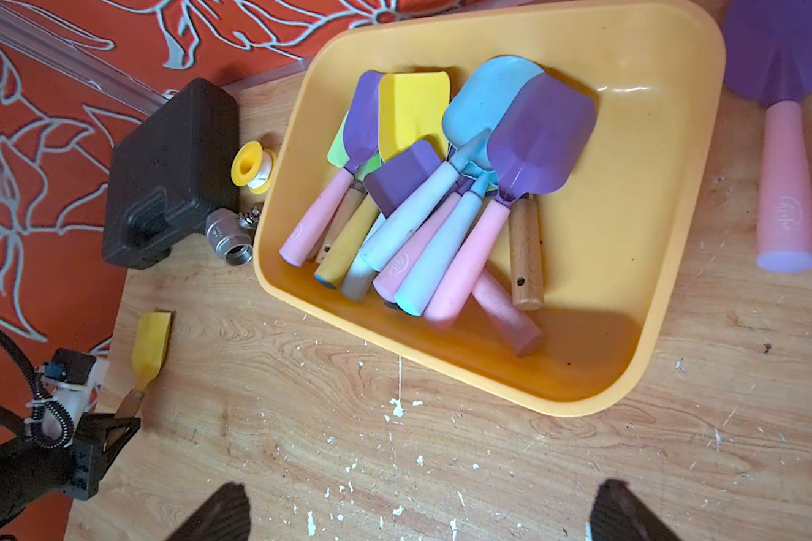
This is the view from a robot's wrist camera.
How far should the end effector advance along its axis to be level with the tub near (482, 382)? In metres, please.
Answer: Estimated 0.142 metres.
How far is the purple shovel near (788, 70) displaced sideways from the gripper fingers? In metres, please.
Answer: 0.234 metres to the right or so.
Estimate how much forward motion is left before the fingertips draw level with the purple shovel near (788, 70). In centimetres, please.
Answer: Looks like 22.9 centimetres.
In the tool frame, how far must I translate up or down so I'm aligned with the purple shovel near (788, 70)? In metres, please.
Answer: Move 0.077 metres up.
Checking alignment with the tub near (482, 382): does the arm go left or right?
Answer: I'm going with right.
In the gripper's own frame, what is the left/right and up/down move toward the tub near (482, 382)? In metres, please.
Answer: You'd move 0.037 metres to the right and 0.088 metres down.
